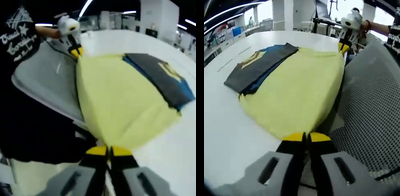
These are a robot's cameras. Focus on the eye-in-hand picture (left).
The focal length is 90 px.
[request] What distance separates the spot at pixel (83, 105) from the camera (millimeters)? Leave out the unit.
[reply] 156
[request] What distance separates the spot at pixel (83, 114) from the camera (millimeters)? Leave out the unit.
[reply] 151
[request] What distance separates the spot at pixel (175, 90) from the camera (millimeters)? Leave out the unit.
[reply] 180
